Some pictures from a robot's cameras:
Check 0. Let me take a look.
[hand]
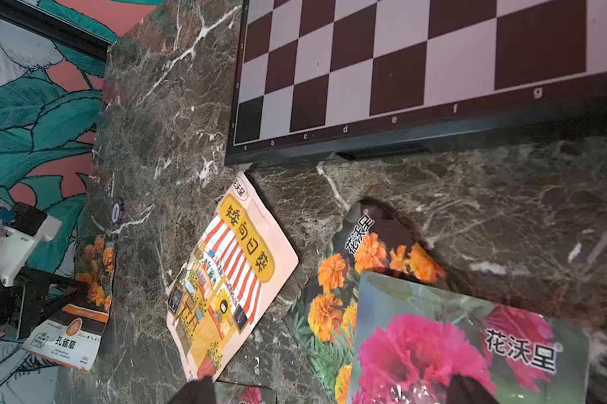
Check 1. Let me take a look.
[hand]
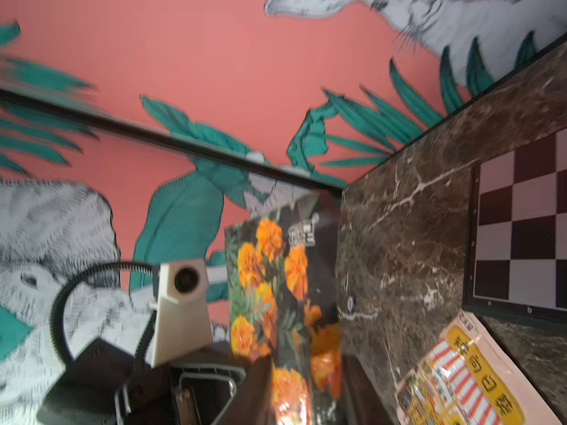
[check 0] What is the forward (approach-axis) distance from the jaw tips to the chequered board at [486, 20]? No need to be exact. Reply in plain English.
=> It's 11 centimetres.
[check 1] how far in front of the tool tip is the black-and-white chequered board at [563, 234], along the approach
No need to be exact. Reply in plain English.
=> Looks like 9 centimetres.
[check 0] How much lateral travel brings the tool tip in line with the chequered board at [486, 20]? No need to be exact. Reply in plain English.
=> Best guess: 7 centimetres right.
